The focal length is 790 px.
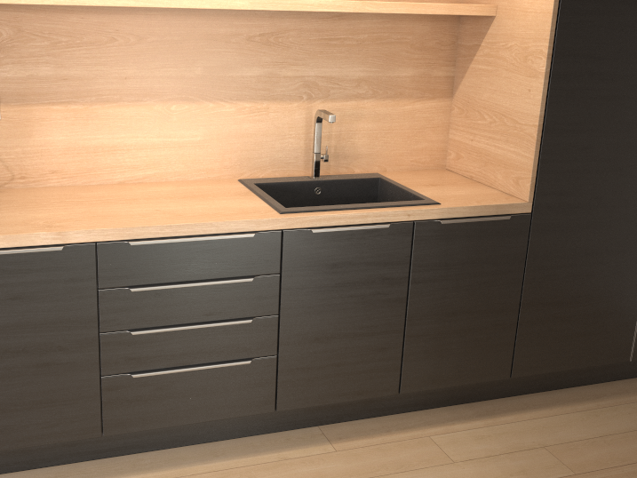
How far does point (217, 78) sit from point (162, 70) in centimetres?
22

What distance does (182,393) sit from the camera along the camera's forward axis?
106 inches

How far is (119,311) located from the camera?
252 cm

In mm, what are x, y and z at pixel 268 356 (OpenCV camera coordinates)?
(-177, 416, 2788)

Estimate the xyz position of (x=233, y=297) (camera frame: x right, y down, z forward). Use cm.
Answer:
(-29, 20, 267)

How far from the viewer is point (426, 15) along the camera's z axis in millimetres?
3281

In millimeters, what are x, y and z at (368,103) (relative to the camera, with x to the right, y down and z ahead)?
(206, -565, 3298)

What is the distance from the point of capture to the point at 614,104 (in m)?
3.03

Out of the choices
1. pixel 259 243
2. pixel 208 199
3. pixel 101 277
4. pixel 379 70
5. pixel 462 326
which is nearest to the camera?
pixel 101 277

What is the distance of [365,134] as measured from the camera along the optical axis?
3334 millimetres

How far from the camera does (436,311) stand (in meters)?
3.00

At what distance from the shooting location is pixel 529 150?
299 cm

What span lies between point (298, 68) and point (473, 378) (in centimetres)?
141

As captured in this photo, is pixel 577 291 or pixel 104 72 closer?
pixel 104 72

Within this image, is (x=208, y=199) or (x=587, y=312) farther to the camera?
(x=587, y=312)

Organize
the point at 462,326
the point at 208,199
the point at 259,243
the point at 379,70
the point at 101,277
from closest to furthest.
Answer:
the point at 101,277 → the point at 259,243 → the point at 208,199 → the point at 462,326 → the point at 379,70

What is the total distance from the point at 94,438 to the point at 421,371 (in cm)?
124

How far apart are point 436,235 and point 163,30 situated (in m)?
1.26

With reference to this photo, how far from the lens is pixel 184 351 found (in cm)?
265

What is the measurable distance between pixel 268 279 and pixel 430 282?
637mm

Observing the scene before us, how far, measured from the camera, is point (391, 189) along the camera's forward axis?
10.5 ft

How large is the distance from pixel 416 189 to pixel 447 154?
0.46 m
